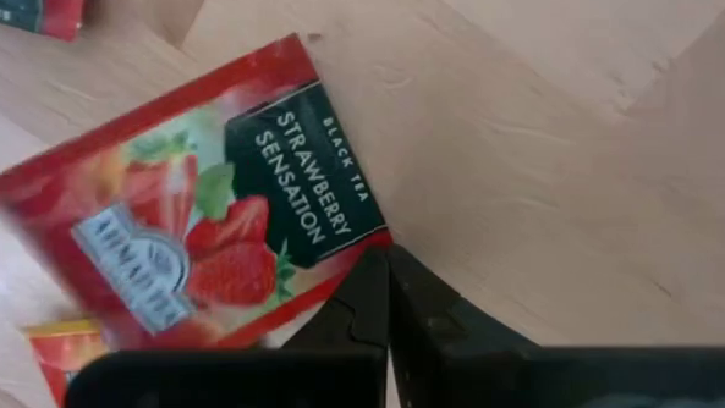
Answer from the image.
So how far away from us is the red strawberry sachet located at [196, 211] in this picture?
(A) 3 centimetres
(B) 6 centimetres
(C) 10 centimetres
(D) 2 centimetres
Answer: (C) 10 centimetres
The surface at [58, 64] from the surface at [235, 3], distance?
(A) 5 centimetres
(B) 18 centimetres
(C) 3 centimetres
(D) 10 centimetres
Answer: (A) 5 centimetres
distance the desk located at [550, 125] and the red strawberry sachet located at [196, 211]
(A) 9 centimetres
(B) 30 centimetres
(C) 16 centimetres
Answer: (A) 9 centimetres
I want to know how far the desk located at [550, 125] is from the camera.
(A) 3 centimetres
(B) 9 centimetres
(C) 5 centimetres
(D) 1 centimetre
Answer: (B) 9 centimetres
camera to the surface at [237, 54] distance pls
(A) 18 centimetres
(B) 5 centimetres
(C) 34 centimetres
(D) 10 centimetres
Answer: (D) 10 centimetres
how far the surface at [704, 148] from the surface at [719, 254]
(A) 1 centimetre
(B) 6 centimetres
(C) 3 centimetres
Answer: (C) 3 centimetres
